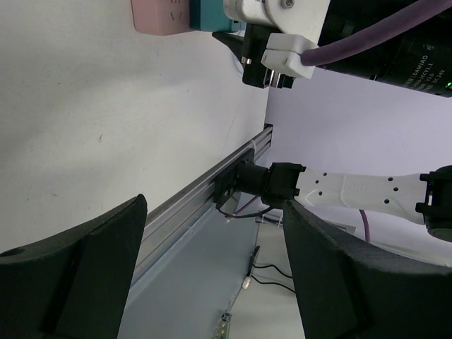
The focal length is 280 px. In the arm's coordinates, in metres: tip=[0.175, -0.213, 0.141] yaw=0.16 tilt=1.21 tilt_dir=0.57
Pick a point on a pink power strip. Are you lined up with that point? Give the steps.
Pink power strip: pixel (156, 17)
Going straight down, the gripper lands at: (44, 160)
Error right in the picture ≈ 0.109 m
Error up in the picture ≈ 0.089 m
Picture right, in the arm's axes = (cos(yaw), sin(yaw)) = (cos(0.16), sin(0.16)) = (0.987, 0.159)
Picture up, in the arm's axes = (-sin(yaw), cos(yaw)) = (-0.159, 0.987)
Move = error right * picture right + error up * picture up = 0.109 * (0.987, 0.159) + 0.089 * (-0.159, 0.987) = (0.093, 0.105) m
Goal = tip + move = (0.175, -0.213) + (0.093, 0.105) = (0.268, -0.108) m
Distance to move = sqrt(0.093^2 + 0.105^2) = 0.140 m
Lined up (within 0.02 m)? 0.140 >= 0.02, so no
